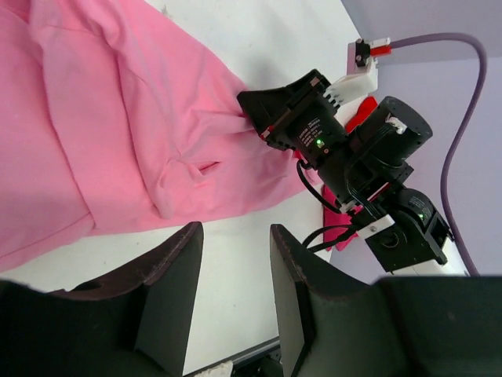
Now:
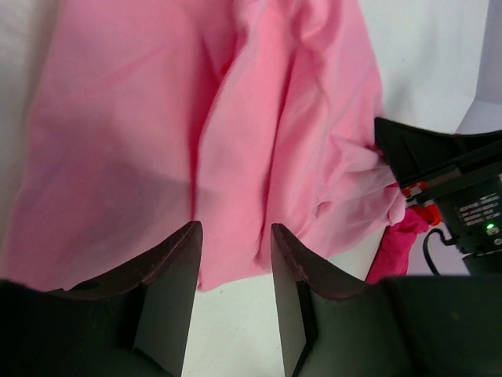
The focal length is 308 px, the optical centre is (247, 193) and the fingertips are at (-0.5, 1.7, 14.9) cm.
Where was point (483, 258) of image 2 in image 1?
[323, 166]
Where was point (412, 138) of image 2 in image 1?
[264, 98]
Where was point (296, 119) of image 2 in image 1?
[130, 98]
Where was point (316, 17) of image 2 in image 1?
[109, 29]
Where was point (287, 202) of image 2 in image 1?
[146, 158]
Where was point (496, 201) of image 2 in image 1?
[318, 123]
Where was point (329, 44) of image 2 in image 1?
[123, 43]
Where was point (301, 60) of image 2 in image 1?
[116, 59]
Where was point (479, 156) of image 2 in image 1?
[303, 95]
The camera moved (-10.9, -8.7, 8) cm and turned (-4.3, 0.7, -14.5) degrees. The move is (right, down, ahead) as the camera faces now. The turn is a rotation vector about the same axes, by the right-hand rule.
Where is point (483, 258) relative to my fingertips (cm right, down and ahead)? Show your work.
Match in image 1: (323, 166)
Lens distortion: small
Corrected for the turn = (323, 166) rotated by (4.3, -0.7, 14.5) degrees = (327, 162)
Shift in x = 327 - 483 = -156 px
Pixels from centre = 327 - 247 = 80 px
Depth = (focal length * move right - pixels from centre * move ahead) / shift = (308 * (-10.9) - 80 * 8) / (-156) = (-3357.2 - 640) / (-156) = -3997.2 / (-156) = 25.6 cm
Right of the camera ~ 19.9 cm
Down from the camera ~ 5.4 cm
Offset = (right, down, depth) - fingertips = (19.9, 5.4, 25.6) - (-0.5, 1.7, 14.9) = (20.4, 3.7, 10.7) cm
Would closing now pinch that exact spot? no
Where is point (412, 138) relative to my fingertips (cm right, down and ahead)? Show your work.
Match in image 1: (264, 98)
Lens distortion: small
Corrected for the turn = (264, 98) rotated by (4.3, -0.7, 14.5) degrees = (287, 79)
Shift in x = 287 - 412 = -125 px
Pixels from centre = 287 - 247 = 40 px
Depth = (focal length * move right - pixels from centre * move ahead) / shift = (308 * (-10.9) - 40 * 8) / (-125) = (-3357.2 - 320) / (-125) = -3677.2 / (-125) = 29.4 cm
Right of the camera ~ 15.9 cm
Down from the camera ~ -5.3 cm
Offset = (right, down, depth) - fingertips = (15.9, -5.3, 29.4) - (-0.5, 1.7, 14.9) = (16.4, -7.0, 14.5) cm
Would closing now pinch that exact spot? no
